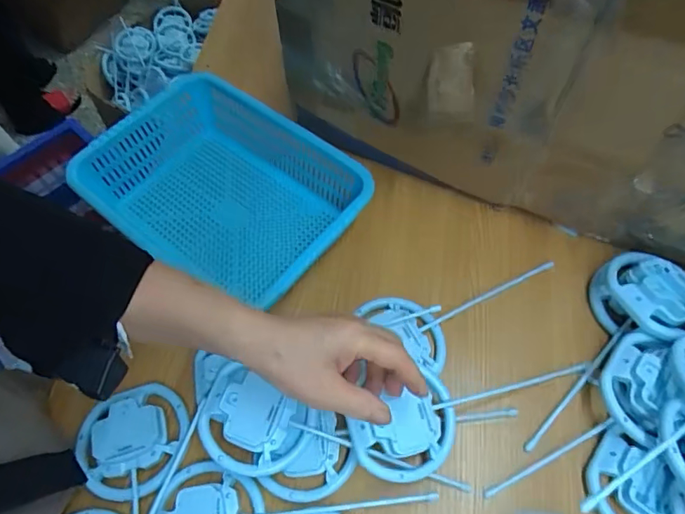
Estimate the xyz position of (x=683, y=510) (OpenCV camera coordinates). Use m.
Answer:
(0.275, 0.204, 0.401)

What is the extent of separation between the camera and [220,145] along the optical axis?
648 millimetres

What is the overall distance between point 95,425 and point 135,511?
0.085m

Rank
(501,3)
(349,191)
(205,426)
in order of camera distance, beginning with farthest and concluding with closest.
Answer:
(349,191)
(205,426)
(501,3)

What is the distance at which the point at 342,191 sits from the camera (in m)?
0.579

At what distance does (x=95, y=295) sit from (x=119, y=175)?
0.315m

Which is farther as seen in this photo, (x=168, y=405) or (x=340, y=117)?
(x=340, y=117)

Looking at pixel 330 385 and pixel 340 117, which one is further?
pixel 340 117

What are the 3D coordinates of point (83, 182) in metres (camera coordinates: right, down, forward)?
(-0.291, -0.084, 0.551)

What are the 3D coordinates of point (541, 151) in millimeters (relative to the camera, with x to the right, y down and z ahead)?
(192, -102, 479)

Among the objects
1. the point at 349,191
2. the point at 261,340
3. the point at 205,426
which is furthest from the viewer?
the point at 349,191

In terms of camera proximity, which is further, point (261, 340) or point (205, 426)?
point (205, 426)

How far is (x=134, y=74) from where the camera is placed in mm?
1327

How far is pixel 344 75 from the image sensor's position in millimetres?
527

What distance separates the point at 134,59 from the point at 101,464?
117.7 cm

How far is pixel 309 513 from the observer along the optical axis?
42.9 centimetres

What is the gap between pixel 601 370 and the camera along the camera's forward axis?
1.526 feet

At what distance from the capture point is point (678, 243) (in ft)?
1.644

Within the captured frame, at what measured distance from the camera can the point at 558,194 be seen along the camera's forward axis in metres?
0.518

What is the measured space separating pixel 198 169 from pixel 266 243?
140mm

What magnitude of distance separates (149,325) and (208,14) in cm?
127.0

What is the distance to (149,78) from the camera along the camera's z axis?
4.296ft

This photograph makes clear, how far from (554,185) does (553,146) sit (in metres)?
0.047
